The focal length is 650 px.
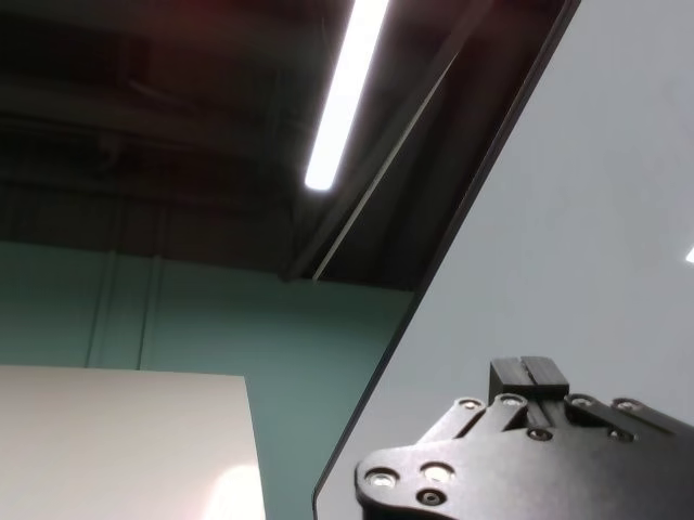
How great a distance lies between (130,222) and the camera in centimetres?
245.1

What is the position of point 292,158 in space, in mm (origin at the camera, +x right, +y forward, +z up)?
(-251, 2533, 428)

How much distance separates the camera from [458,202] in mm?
2794

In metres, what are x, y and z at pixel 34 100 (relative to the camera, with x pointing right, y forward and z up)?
(-1.084, 2.222, 0.568)

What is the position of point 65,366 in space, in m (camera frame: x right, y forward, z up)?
(-0.818, 1.857, -0.273)

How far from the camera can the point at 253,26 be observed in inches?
85.83

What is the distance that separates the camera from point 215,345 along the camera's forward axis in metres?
2.121

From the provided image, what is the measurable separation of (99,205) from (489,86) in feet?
5.012

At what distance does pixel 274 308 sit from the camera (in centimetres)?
237.7

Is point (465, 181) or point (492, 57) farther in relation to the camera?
point (465, 181)

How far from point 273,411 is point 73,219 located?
3.549 feet

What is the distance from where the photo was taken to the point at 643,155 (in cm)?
41.1

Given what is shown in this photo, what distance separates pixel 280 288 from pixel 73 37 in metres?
1.095

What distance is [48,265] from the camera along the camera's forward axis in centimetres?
220.9

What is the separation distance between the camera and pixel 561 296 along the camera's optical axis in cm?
46.9

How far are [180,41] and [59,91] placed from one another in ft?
1.471

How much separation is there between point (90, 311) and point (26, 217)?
533 mm

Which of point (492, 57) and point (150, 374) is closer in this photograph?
point (150, 374)

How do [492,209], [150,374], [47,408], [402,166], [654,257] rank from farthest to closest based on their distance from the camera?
[402,166] → [150,374] → [47,408] → [492,209] → [654,257]

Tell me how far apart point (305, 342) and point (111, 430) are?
78.5 cm

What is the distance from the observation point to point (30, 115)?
2305 mm

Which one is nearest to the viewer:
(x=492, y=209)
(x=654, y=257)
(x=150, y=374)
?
(x=654, y=257)

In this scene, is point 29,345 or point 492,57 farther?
point 492,57
